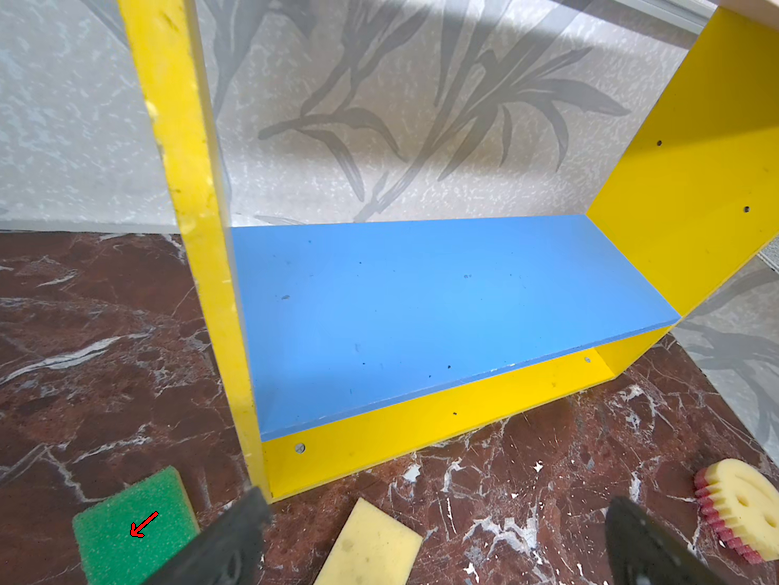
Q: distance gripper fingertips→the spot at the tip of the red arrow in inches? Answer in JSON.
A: {"answer_in": 13}
